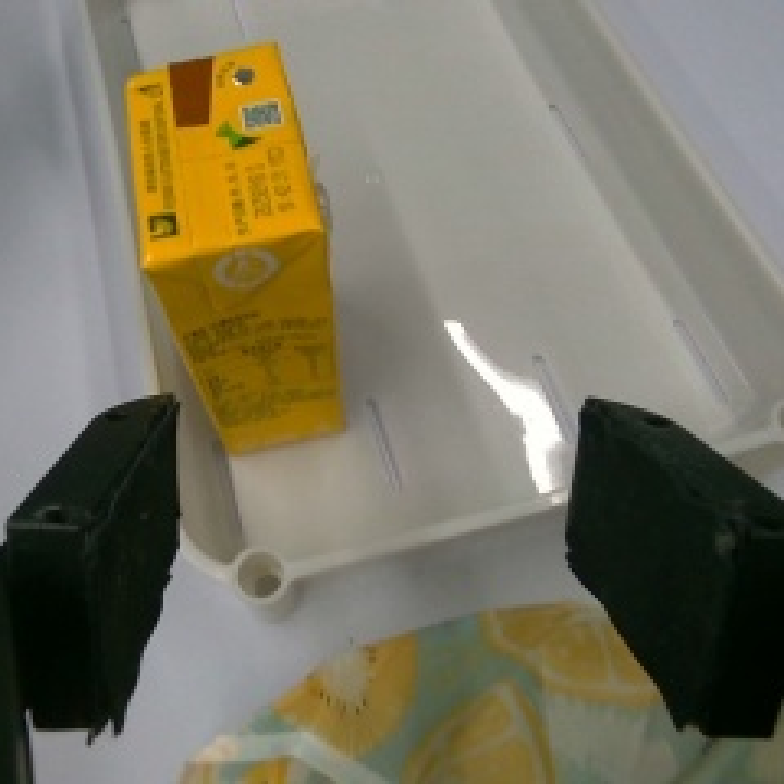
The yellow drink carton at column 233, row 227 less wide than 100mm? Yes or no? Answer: Yes.
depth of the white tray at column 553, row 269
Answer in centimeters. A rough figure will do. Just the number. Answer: 28
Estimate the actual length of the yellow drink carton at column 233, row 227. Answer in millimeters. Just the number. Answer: 116
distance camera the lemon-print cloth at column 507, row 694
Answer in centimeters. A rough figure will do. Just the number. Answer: 15
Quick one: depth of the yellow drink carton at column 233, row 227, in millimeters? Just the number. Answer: 155
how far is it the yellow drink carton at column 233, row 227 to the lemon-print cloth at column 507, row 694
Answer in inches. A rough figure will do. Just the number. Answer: 5
